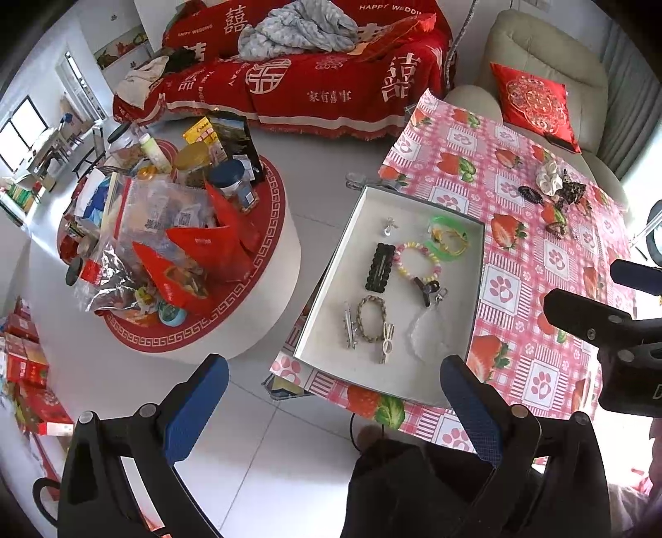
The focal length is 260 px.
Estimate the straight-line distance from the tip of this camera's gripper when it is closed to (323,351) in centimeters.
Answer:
20.3

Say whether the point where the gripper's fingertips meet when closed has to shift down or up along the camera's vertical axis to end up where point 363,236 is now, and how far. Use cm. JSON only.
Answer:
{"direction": "up", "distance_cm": 10.6}

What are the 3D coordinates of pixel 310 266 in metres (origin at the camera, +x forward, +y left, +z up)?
(0.993, 0.091, 0.063)

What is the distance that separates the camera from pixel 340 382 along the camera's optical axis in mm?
312

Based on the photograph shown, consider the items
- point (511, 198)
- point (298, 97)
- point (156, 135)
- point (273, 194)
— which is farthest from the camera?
point (156, 135)

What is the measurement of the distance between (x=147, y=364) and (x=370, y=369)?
43.69 inches

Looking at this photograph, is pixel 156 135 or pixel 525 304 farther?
pixel 156 135

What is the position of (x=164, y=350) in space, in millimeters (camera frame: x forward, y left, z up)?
(543, 443, -177)

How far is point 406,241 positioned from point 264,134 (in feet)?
4.51

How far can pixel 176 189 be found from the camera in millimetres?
574

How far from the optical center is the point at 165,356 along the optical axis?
567 millimetres

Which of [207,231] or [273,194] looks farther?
[273,194]

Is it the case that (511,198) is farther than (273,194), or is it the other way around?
(273,194)

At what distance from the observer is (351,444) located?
0.76 meters

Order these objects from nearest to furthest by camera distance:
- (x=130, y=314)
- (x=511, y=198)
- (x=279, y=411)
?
(x=511, y=198), (x=130, y=314), (x=279, y=411)

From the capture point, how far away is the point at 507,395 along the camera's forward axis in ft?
0.93

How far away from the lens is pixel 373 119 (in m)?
0.99

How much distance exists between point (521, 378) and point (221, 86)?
5.800ft

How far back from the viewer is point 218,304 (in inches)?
22.86

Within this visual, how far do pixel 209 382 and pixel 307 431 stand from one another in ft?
2.78

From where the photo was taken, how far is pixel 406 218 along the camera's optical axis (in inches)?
15.59

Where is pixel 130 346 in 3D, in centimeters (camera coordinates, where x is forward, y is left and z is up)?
(54.9, 58.9, -18.4)

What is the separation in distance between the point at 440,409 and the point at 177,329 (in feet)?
2.00

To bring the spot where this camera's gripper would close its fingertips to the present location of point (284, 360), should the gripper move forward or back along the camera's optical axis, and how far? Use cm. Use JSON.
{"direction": "forward", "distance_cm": 18.8}

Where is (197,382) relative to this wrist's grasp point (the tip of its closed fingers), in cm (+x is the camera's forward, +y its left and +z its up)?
(-4.6, 5.3, -0.4)

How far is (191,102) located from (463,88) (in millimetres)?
1622

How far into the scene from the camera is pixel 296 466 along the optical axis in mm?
740
